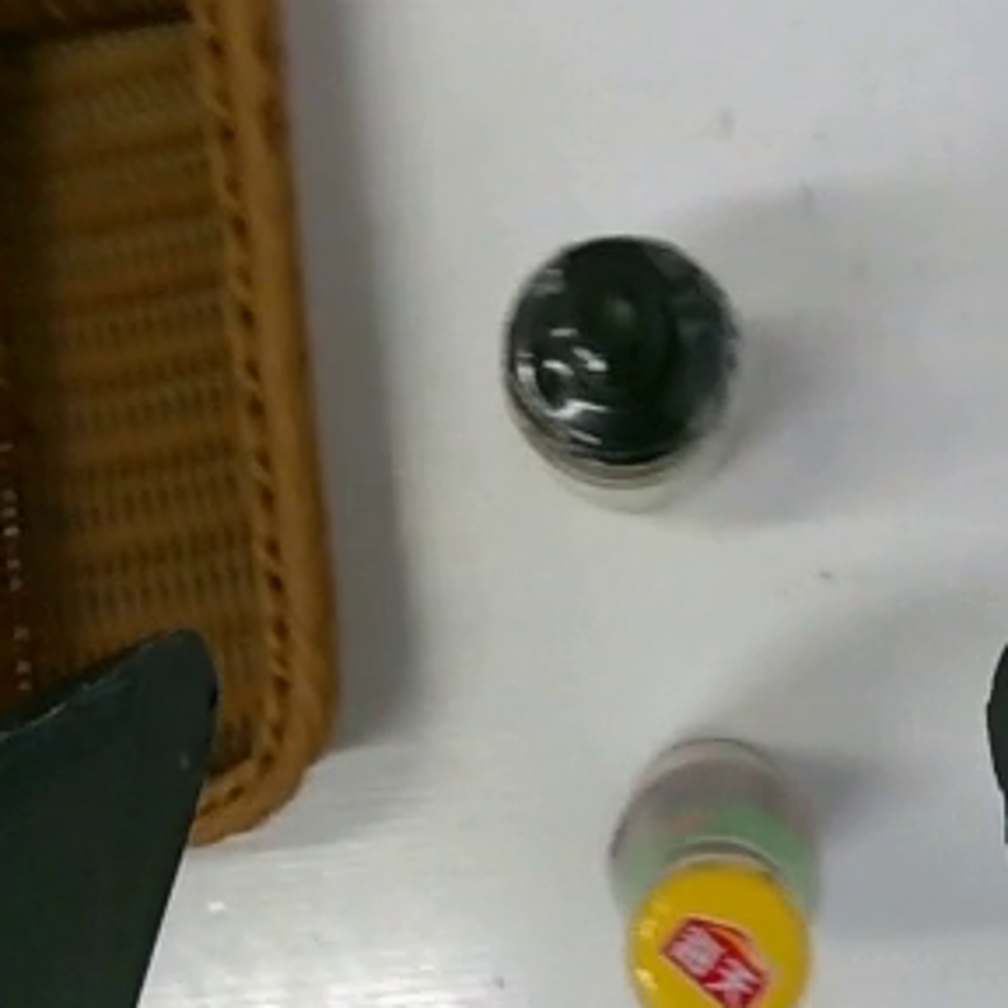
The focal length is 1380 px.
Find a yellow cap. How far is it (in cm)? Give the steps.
Pixel: (722, 943)
Opposite edges: (631, 955), (806, 955)
Apparent size = 806 − 631 = 175 px
Actual size ≈ 3.1 cm
Distance from the camera = focal length × actual size ÷ apparent size = 1380 × 3.1 ÷ 175 = 24.4 cm
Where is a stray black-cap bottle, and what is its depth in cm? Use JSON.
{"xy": [621, 330], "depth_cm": 32.6}
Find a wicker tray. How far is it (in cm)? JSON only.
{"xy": [75, 365], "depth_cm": 44.1}
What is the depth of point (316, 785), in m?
0.434
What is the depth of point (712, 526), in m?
0.436
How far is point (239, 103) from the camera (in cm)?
39.3
